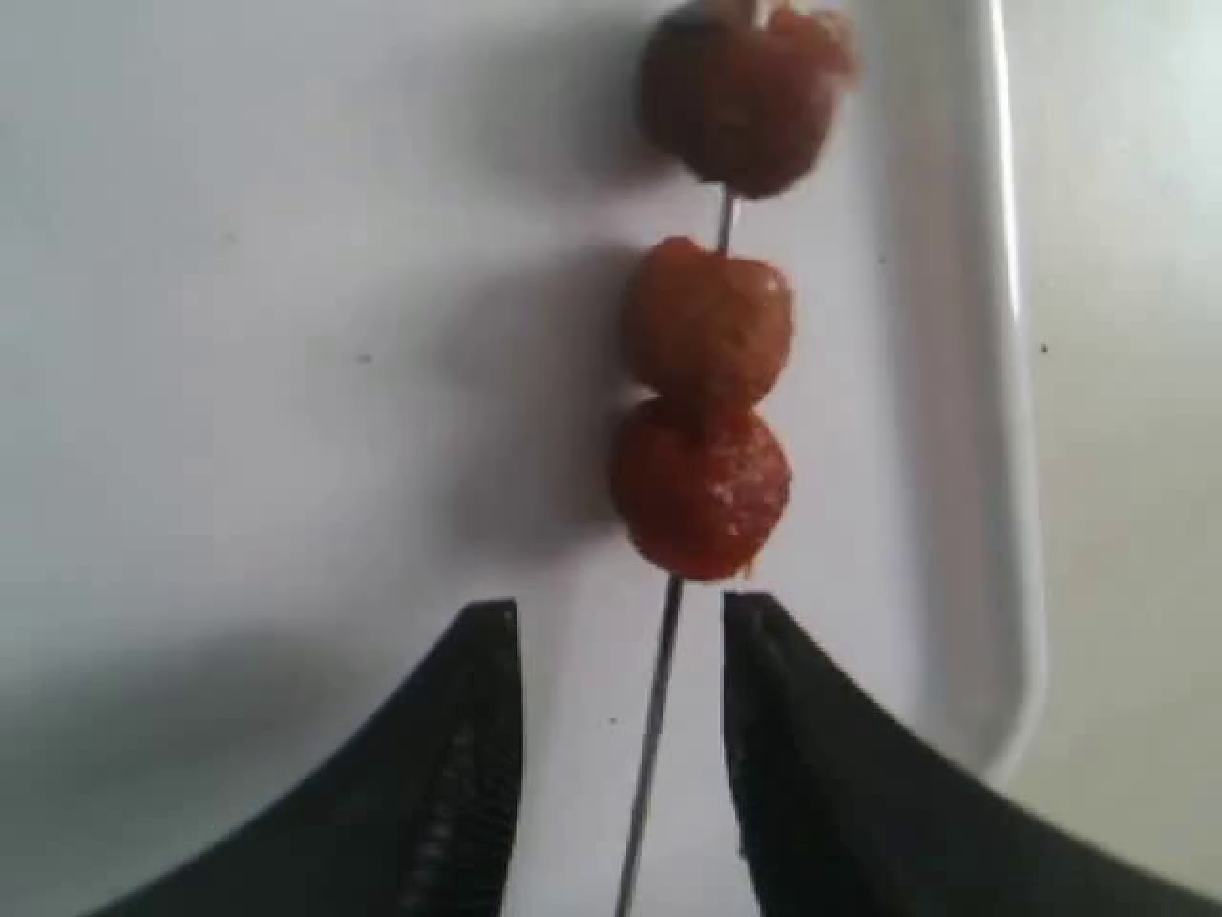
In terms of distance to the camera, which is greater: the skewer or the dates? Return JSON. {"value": "skewer"}
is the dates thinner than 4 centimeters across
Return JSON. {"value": true}
